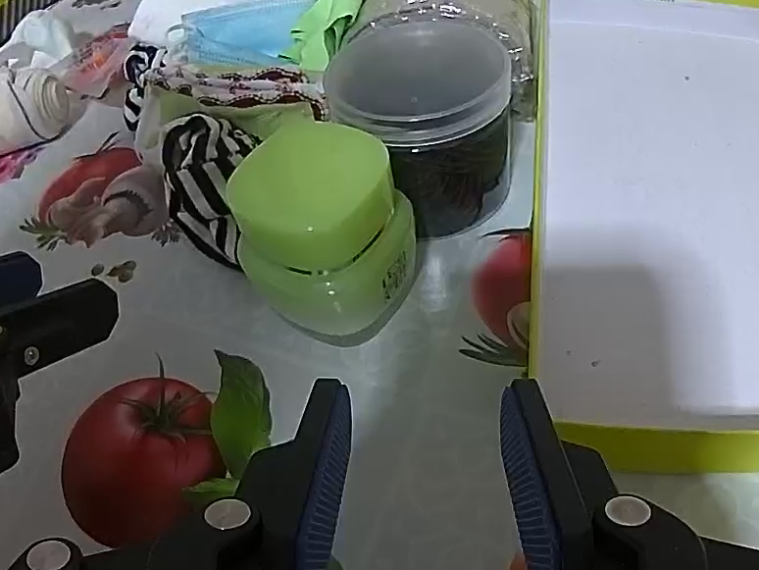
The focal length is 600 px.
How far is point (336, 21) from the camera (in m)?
0.254
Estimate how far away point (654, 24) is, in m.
0.330
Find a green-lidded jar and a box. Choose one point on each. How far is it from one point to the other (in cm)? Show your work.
Green-lidded jar: at (328, 245), depth ~ 17.1 cm
Box: at (742, 298), depth ~ 20.2 cm
Difference in the image plane ~ 14.8 cm
Depth difference = 20.2 - 17.1 = 3.1 cm
Distance = sqrt(difference in the image plane**2 + depth difference**2) = sqrt(14.8**2 + 3.1**2) = 15.1 cm
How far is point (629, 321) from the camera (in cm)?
20.2
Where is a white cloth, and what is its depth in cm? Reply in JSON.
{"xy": [28, 103], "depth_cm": 30.1}
